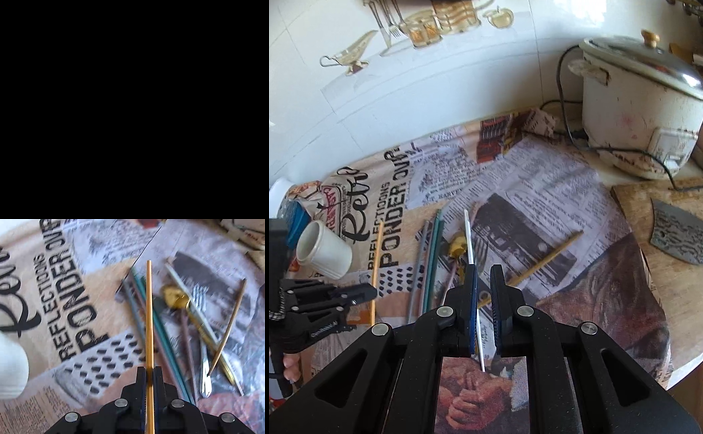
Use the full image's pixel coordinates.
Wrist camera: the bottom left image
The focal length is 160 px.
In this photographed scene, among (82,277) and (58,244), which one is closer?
(82,277)

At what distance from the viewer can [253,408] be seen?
17.6cm

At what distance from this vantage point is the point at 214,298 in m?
0.239

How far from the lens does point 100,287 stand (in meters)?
0.229

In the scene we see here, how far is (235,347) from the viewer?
0.690 feet

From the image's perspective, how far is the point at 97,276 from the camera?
0.237 m

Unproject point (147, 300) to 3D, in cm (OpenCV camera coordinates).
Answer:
(1.3, -2.3, 14.1)

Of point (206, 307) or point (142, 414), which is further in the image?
point (206, 307)

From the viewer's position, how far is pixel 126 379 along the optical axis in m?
0.186

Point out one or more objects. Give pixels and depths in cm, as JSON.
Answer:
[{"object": "yellow chopstick", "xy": [149, 320], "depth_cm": 13.4}, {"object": "newspaper", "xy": [50, 299], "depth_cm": 21.7}]

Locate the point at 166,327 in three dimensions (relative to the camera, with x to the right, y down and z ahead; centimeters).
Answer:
(4.5, 0.1, 21.3)

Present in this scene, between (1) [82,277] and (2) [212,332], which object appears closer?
(2) [212,332]

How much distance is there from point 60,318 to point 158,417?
0.186 m

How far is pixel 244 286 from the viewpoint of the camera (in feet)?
0.845

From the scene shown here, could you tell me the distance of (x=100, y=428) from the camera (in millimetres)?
61

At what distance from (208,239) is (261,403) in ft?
1.167

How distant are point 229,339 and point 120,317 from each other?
6.51 inches

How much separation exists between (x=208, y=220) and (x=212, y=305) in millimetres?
303
